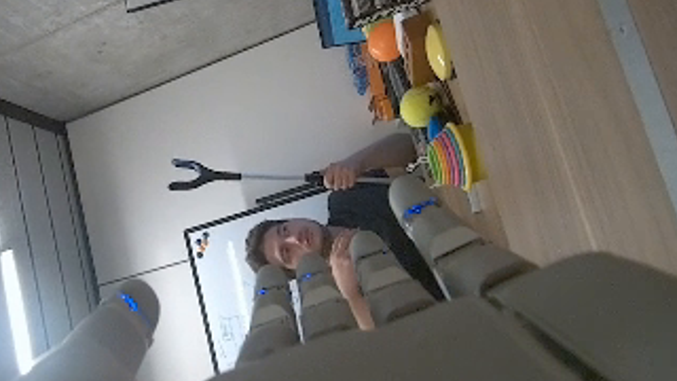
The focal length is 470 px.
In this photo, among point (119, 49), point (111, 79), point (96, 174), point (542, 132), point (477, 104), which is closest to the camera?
point (542, 132)

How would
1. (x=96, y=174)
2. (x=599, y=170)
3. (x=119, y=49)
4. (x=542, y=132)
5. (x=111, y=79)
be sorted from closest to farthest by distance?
(x=599, y=170)
(x=542, y=132)
(x=119, y=49)
(x=111, y=79)
(x=96, y=174)

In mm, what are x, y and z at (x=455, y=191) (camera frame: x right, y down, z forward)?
(190, 3, 912)

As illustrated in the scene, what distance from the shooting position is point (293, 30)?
2.423 metres

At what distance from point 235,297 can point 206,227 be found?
1.031 feet

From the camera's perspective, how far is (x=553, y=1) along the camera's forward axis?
1.012ft

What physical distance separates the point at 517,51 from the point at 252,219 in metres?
1.734

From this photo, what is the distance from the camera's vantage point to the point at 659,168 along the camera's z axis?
0.261 metres

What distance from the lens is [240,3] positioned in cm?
199.2

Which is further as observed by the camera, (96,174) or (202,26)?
(96,174)

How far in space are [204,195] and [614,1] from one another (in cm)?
221.9

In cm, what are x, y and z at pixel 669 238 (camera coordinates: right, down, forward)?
(14.6, 2.1, 26.9)

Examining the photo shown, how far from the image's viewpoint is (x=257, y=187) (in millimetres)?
2331

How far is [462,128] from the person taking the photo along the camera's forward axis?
0.634 m

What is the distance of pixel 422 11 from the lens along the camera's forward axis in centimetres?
83.5

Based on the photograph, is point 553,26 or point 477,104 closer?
point 553,26

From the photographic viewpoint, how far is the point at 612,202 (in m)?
0.310

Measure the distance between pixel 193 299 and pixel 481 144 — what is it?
200.6 cm

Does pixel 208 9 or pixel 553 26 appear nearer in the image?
pixel 553 26

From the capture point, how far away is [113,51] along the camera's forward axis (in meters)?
1.910

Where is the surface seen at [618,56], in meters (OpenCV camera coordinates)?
(0.123, -0.056, 0.265)

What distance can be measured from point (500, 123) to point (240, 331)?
5.712 feet

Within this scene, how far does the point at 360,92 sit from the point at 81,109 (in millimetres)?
1458
